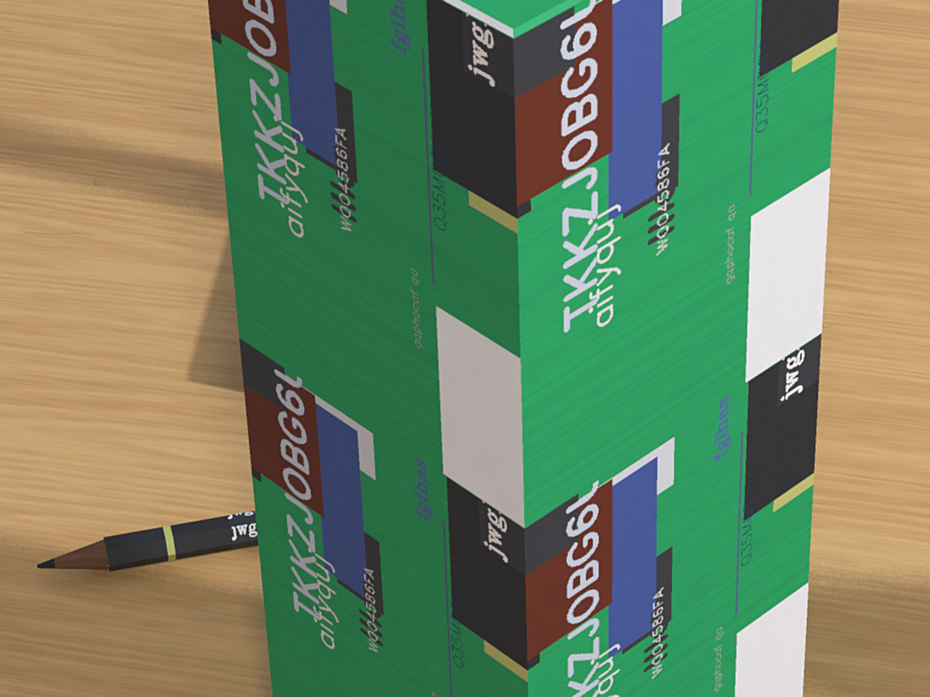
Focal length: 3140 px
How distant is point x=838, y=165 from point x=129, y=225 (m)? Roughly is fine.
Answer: 0.18 m
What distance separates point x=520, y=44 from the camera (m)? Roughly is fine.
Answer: 0.46 m.
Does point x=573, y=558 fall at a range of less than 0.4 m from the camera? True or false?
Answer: False
